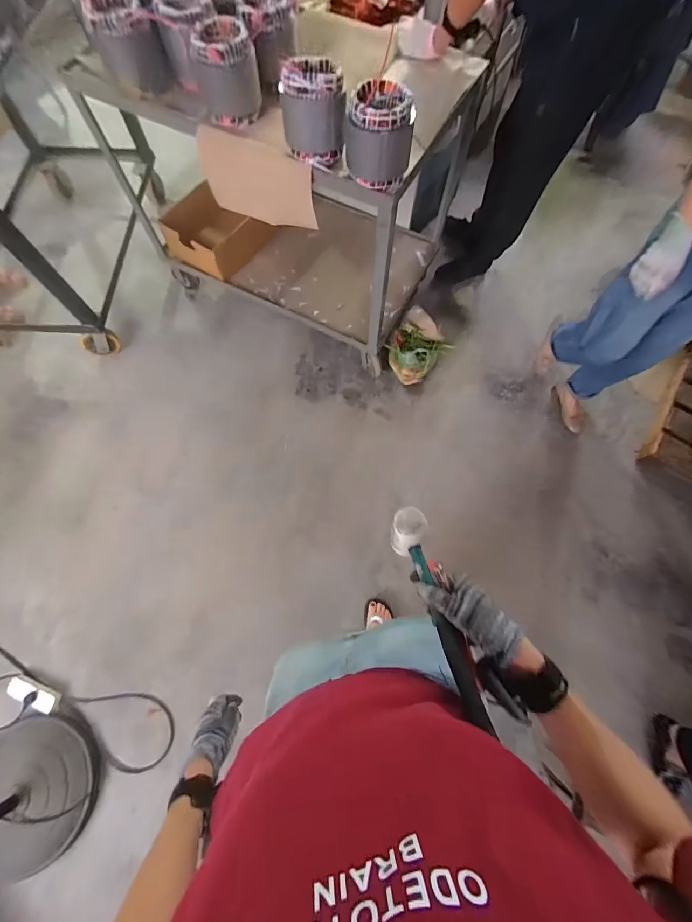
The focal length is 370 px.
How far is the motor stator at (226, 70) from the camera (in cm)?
96.0
